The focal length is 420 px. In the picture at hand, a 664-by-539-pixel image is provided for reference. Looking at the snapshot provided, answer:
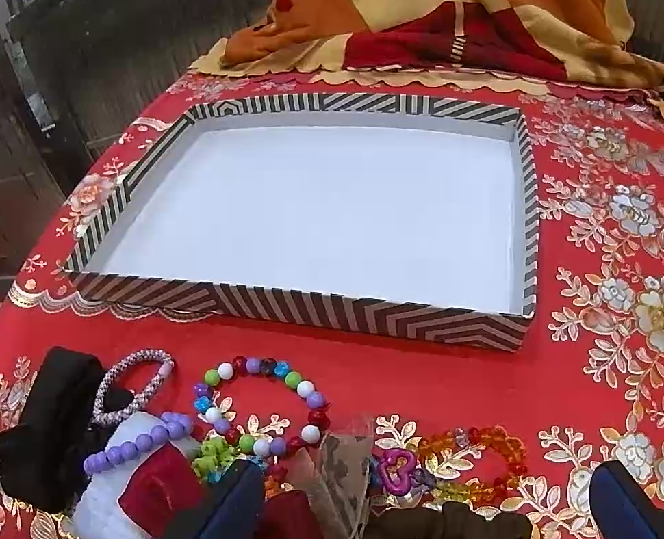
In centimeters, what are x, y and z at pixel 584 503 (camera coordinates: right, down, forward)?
(12.2, 11.3, 15.6)

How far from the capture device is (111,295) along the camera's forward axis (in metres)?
0.287

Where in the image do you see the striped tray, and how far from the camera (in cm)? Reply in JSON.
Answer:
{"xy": [308, 312], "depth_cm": 23.5}

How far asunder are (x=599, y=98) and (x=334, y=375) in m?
0.453

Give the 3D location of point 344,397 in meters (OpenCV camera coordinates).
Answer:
(0.006, 0.068, 0.219)

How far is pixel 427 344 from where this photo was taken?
23.1 cm

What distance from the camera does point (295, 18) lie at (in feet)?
1.751

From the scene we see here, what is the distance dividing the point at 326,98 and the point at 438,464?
32.5 cm

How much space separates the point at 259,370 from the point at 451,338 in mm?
109

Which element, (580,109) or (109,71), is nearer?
(580,109)

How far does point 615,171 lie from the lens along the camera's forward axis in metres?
0.318

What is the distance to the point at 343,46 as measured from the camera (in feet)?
1.610

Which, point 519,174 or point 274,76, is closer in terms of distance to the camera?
point 519,174

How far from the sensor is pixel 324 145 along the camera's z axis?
14.78 inches

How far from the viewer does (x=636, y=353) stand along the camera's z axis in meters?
0.203

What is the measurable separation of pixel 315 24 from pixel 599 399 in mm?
565

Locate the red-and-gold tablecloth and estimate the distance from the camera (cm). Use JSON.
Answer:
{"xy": [657, 398], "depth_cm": 18.1}

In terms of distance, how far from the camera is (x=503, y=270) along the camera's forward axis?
0.253 meters

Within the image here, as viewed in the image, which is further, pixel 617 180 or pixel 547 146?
pixel 547 146
